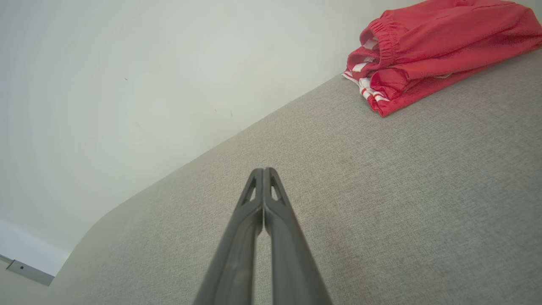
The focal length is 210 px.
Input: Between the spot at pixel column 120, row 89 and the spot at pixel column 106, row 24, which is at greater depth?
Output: the spot at pixel column 120, row 89
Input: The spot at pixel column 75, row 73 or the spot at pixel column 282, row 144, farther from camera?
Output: the spot at pixel column 75, row 73
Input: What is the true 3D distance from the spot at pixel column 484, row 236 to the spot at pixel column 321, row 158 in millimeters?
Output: 160 mm
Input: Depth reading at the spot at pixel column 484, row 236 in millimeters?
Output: 134 mm
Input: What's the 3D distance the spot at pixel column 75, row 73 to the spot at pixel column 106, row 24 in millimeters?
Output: 178 mm
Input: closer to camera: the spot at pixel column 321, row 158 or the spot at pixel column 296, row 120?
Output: the spot at pixel column 321, row 158
